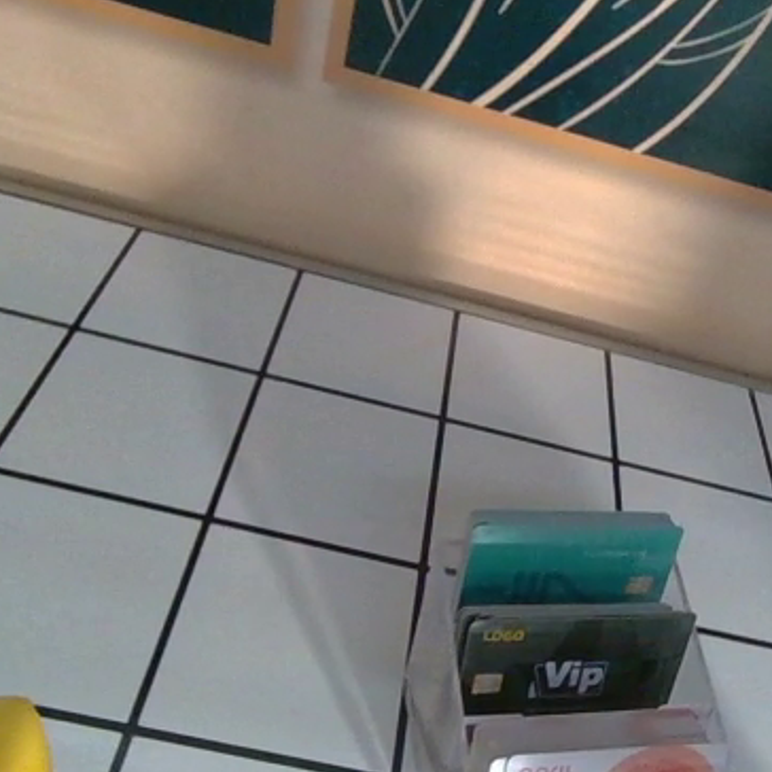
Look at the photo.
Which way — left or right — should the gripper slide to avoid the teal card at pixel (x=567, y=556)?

Left

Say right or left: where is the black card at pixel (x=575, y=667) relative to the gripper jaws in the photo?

Right

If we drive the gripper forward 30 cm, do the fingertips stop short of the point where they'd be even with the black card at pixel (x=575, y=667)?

No

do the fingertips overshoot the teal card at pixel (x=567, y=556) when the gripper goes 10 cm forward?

No

